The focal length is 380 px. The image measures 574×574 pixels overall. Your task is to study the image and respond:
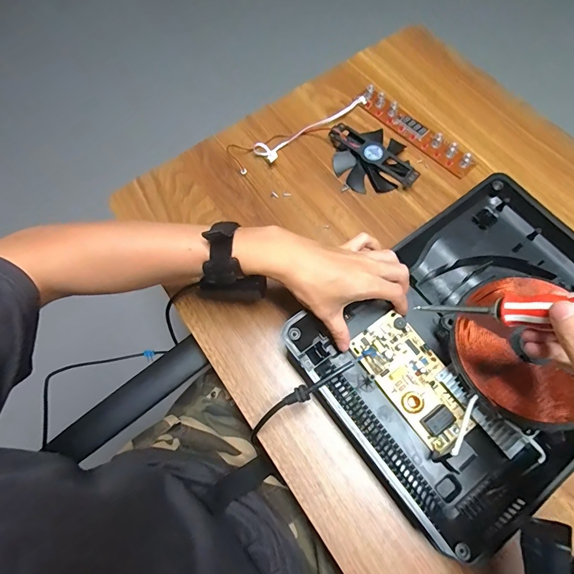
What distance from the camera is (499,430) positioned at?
0.39 meters

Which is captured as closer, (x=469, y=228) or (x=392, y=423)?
(x=392, y=423)

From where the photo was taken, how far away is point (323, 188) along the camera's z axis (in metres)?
0.55

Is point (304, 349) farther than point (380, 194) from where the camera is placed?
No

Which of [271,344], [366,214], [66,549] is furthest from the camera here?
[366,214]

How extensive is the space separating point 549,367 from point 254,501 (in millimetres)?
398

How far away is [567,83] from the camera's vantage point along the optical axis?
206.8 cm

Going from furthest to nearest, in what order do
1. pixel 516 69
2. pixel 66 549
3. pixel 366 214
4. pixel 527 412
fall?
pixel 516 69 → pixel 366 214 → pixel 527 412 → pixel 66 549

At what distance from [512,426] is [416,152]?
0.38m

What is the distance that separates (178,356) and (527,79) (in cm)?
257.7

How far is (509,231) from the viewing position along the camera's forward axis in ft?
1.53

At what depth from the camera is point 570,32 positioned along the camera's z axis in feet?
6.65

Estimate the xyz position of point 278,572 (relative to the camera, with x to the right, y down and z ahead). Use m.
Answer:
(-0.011, 0.358, 0.482)

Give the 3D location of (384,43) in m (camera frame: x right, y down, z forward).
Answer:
(0.162, -0.406, 0.641)

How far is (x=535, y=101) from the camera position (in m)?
2.17

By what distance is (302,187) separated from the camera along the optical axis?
0.55 meters

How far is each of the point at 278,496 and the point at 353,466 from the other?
181 mm

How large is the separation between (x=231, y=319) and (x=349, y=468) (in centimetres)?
21.8

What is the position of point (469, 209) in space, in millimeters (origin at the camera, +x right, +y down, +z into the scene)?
(228, -96, 482)

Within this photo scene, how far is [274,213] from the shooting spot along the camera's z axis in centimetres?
54.0

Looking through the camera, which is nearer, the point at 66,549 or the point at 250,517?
the point at 66,549

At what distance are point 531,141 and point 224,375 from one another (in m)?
0.56

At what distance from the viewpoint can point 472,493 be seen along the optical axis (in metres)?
0.39
